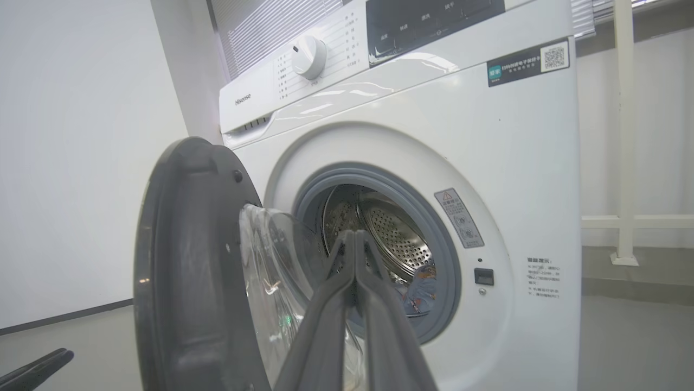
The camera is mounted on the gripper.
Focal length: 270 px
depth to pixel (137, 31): 1.327 metres.
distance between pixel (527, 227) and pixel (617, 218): 0.879 metres.
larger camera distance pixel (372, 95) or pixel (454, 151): Pixel (372, 95).
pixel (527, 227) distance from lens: 0.274 metres.
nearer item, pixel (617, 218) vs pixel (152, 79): Pixel (617, 218).
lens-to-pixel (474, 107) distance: 0.276 metres.
